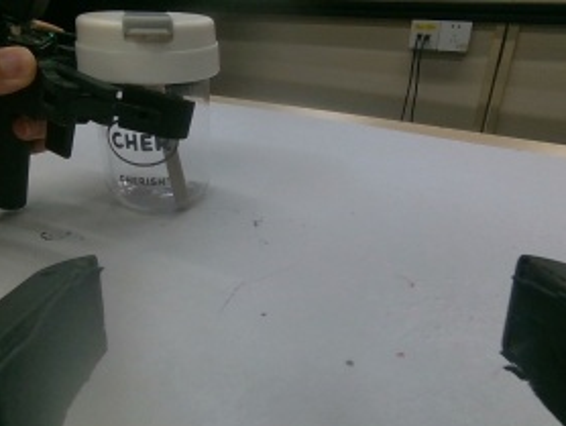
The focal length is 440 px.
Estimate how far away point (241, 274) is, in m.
0.24
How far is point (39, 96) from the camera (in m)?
0.22
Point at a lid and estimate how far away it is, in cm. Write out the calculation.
Position in the image: (143, 47)
Endpoints: (76, 47), (216, 47)
Apparent span = 216 - 76 = 140 px
Actual span ~ 7.8 cm
Depth = focal length * actual span / apparent span = 440 * 7.8 / 140 = 24.5 cm
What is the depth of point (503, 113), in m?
1.33
